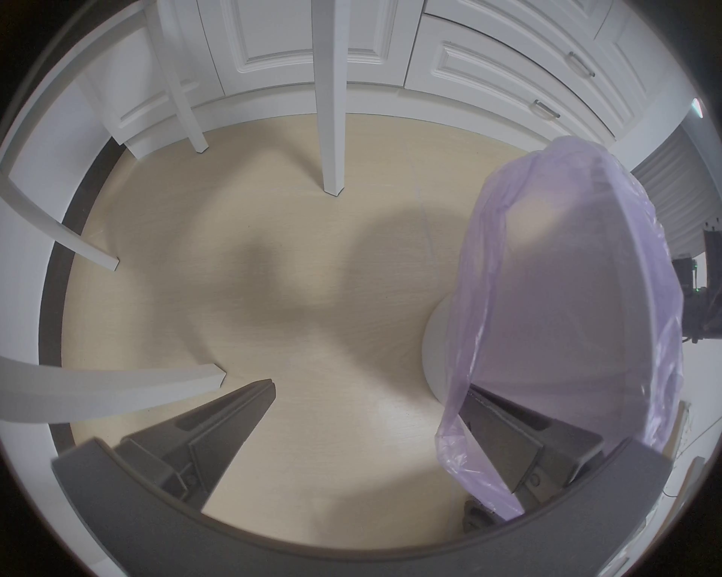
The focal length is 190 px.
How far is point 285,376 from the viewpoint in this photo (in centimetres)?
22.4

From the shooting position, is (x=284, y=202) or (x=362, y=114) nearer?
(x=284, y=202)

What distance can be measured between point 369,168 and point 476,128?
0.387 meters

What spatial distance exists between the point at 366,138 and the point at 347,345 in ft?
1.358

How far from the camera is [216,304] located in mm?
240

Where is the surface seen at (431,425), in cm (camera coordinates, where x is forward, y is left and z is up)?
(22.0, -9.6, -18.2)

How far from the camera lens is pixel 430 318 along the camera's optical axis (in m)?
0.255

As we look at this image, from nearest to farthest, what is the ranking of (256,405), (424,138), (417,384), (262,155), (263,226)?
(256,405), (417,384), (263,226), (262,155), (424,138)

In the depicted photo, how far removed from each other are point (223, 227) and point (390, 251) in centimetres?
27.3

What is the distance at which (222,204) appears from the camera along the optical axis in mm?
284

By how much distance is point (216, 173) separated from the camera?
304 mm

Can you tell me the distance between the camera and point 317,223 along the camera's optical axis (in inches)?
11.23

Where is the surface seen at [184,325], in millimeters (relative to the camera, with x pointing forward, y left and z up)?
(226, 262, -54)

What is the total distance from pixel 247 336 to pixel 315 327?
0.310 ft

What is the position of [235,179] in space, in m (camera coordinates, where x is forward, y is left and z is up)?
(0.301, 0.235, 0.209)

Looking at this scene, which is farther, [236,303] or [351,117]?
[351,117]

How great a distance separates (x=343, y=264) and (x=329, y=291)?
43 millimetres

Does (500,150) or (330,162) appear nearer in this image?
(330,162)

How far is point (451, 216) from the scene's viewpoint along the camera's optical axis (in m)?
0.312

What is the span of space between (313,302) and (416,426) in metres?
0.216

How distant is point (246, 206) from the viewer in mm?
286

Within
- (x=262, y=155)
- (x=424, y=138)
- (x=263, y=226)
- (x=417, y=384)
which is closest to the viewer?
(x=417, y=384)

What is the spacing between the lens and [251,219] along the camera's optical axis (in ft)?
0.916
